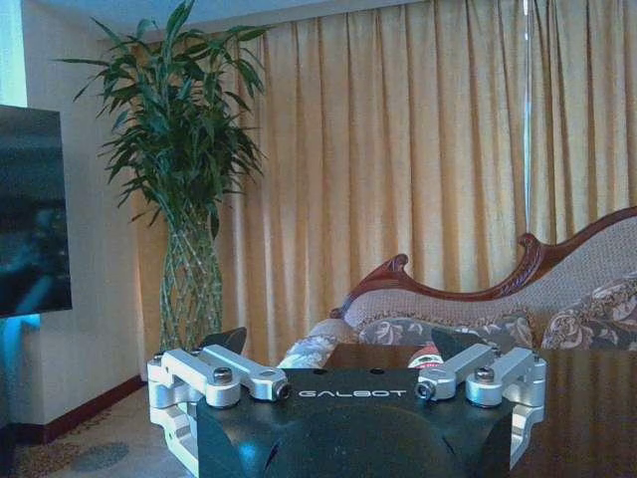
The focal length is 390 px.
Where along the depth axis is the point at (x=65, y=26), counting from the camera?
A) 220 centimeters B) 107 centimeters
A) 220 centimeters

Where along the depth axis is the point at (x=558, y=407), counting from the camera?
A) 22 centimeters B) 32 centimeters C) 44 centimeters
C) 44 centimeters

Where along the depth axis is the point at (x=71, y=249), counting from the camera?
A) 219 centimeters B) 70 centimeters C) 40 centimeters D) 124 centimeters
A) 219 centimeters

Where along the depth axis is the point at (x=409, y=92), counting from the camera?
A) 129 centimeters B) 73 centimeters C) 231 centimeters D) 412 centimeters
C) 231 centimeters

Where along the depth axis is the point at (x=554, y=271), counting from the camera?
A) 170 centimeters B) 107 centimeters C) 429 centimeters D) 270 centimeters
A) 170 centimeters

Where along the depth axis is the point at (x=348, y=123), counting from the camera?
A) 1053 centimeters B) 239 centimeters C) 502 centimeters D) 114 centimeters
B) 239 centimeters

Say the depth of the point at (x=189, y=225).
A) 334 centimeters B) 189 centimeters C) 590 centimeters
B) 189 centimeters

